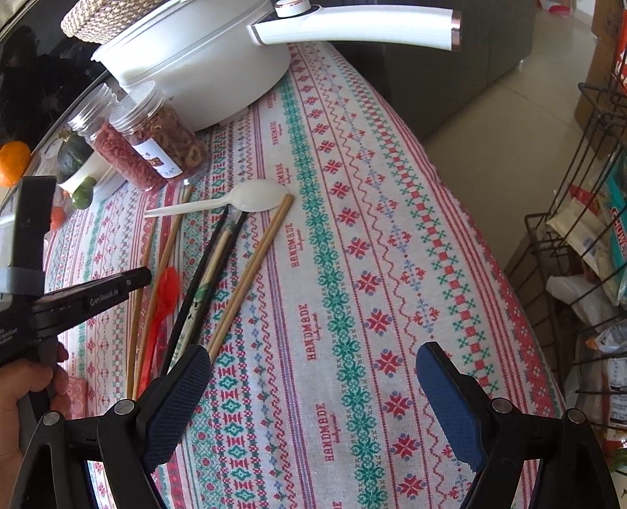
Query: What's the distance to point 143,412 from the camera position? Answer in a sentence.
Result: Point 143,412 sits about 6.3 cm away.
Query: Nearer to camera: point 522,325, or point 144,451? Tell me briefly.
Result: Should be point 144,451.
Query: I'd like the distance from the camera to point 446,325. Tell me briefly.
Result: Approximately 17.1 cm.
